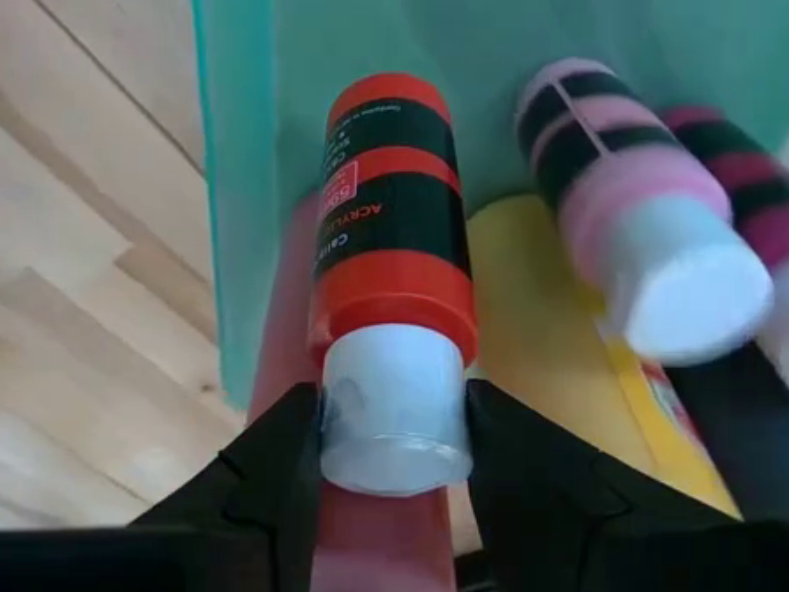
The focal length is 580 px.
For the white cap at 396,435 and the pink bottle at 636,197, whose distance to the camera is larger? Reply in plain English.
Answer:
The pink bottle is further.
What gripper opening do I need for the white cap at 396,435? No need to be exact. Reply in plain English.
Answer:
My estimate is 2 centimeters.
